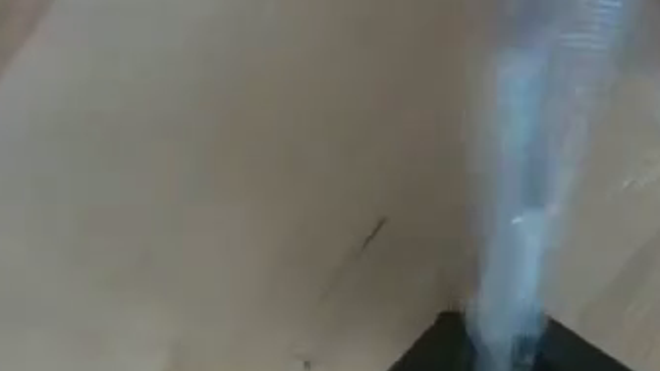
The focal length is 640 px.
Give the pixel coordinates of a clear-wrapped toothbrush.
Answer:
(523, 193)

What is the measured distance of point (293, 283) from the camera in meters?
0.097

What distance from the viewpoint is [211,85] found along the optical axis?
0.086 m

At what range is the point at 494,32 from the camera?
0.079 m

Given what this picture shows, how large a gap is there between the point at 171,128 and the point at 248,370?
0.040 meters

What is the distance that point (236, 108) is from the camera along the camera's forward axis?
0.087 metres

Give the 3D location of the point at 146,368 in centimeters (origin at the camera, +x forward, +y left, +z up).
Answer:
(10.3, 2.8, -2.8)

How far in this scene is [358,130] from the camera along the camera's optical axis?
3.43 inches

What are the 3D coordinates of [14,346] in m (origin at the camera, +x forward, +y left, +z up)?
(0.101, 0.046, -0.024)

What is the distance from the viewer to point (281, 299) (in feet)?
0.320

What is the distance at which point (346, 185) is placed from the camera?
0.297ft

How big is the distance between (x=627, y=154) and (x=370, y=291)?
43mm

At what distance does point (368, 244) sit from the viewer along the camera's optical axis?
0.094m

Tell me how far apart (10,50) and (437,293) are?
65 mm

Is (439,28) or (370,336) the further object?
(370,336)

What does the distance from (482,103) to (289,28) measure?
0.086ft
